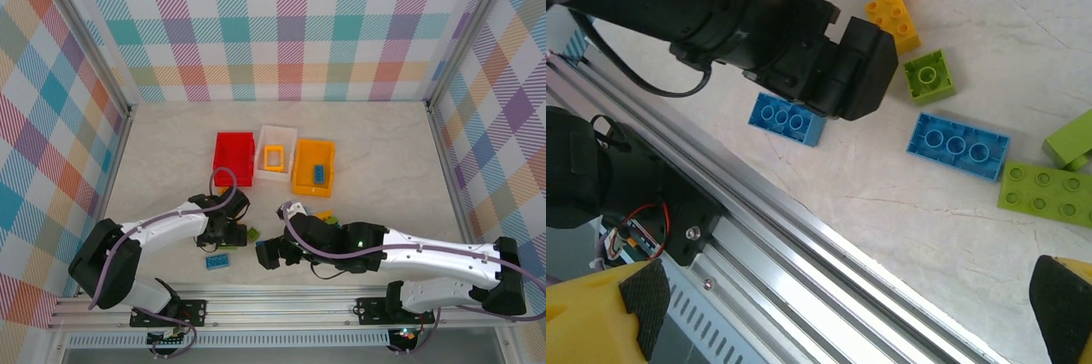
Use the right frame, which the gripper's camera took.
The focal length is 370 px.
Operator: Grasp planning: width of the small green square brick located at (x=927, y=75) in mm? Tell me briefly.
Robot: Best guess: 32 mm.
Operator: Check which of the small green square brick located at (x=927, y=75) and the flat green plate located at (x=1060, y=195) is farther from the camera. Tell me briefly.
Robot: Looks like the small green square brick.
